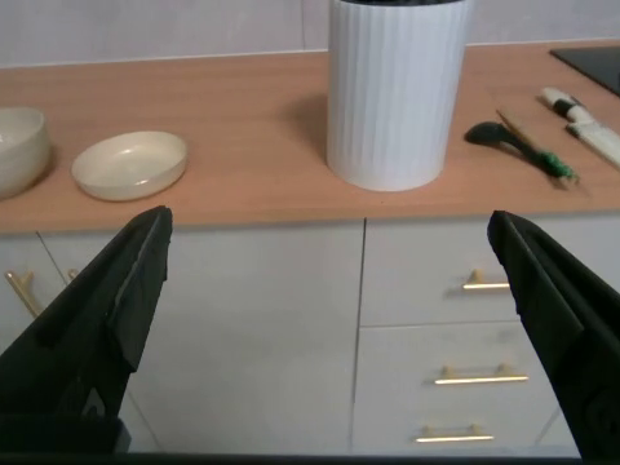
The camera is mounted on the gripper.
The surface at (339, 337) has a depth from the camera of 576 mm.
The surface at (196, 132) has a depth from the camera of 543 mm.
The surface at (181, 349) has a depth from the camera of 588 mm.
The surface at (491, 425) has a depth from the camera of 768 mm.
The surface at (531, 150) has a depth from the camera of 478 mm.
The surface at (335, 404) has a depth from the camera of 696 mm.
The depth of the surface at (153, 186) is 424 mm.
The estimated distance from the surface at (181, 349) to the surface at (335, 404) is 274 mm.
